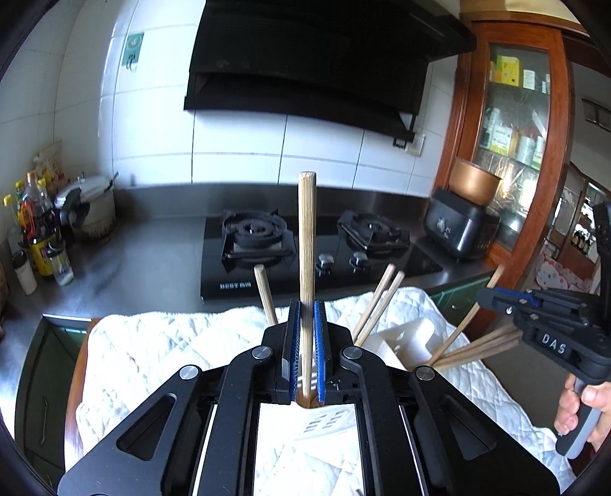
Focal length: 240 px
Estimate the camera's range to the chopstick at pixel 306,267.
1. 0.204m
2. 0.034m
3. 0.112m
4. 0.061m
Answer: 3
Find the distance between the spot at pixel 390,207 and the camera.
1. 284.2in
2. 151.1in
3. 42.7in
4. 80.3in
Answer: 3
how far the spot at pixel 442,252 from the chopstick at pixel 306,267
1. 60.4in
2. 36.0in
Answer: 2
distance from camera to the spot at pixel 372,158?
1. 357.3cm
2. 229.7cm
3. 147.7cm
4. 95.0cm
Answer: 4
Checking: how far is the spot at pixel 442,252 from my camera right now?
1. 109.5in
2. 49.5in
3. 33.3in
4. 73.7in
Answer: 3
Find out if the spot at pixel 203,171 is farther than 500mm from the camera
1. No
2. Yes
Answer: 2
